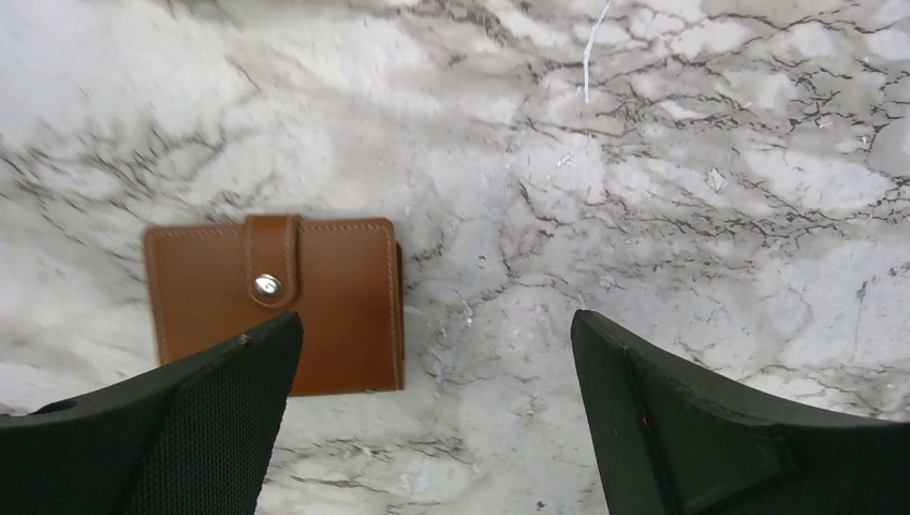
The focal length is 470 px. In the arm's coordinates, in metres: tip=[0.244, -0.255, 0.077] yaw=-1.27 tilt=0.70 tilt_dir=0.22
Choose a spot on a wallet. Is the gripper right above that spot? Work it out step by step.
Wallet: at (322, 291)
Where the gripper would land: (431, 277)
Error right in the picture ≈ -0.046 m
Error up in the picture ≈ -0.001 m
Picture right, in the arm's axes = (cos(yaw), sin(yaw)) = (cos(-1.27), sin(-1.27)) = (0.296, -0.955)
Picture up, in the arm's axes = (-sin(yaw), cos(yaw)) = (0.955, 0.296)
Move = error right * picture right + error up * picture up = -0.046 * (0.296, -0.955) + (-0.001) * (0.955, 0.296) = (-0.015, 0.044) m
Target = tip + move = (0.244, -0.255) + (-0.015, 0.044) = (0.229, -0.211) m
Distance to move = sqrt((-0.015)^2 + 0.044^2) = 0.046 m
Lined up (within 0.02 m)? 0.046 >= 0.02, so no
